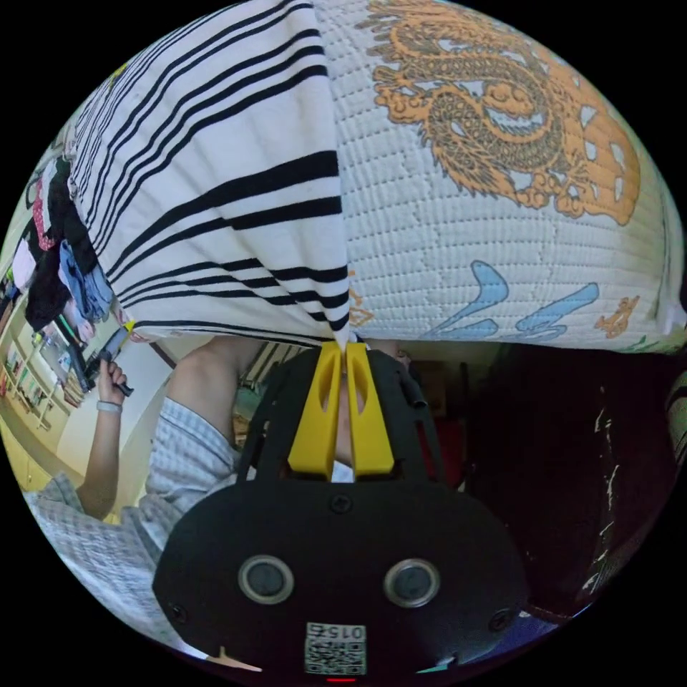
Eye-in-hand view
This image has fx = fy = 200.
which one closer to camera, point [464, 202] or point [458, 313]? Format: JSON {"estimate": "point [464, 202]"}
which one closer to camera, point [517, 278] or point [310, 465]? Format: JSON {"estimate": "point [310, 465]"}
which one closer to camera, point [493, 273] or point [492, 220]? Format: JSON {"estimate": "point [492, 220]"}
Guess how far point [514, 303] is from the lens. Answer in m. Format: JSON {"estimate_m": 0.115}
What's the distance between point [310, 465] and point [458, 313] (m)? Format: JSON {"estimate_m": 0.146}
